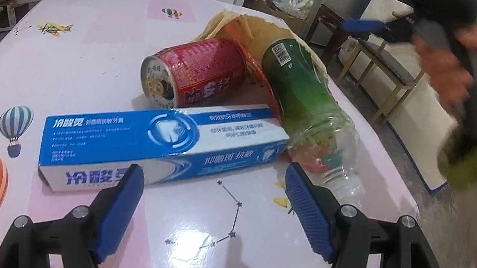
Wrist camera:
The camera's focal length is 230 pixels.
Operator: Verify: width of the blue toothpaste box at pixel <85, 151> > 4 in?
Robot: no
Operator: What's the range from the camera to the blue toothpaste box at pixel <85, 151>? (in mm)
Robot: The blue toothpaste box at pixel <85, 151> lies at roughly 132 mm from the camera.
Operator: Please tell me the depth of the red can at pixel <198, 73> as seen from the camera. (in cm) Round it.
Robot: The camera is separated from the red can at pixel <198, 73> by 19 cm.
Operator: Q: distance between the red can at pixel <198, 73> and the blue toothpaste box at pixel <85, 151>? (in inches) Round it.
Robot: In the real scene, the red can at pixel <198, 73> and the blue toothpaste box at pixel <85, 151> are separated by 4 in, point to point.
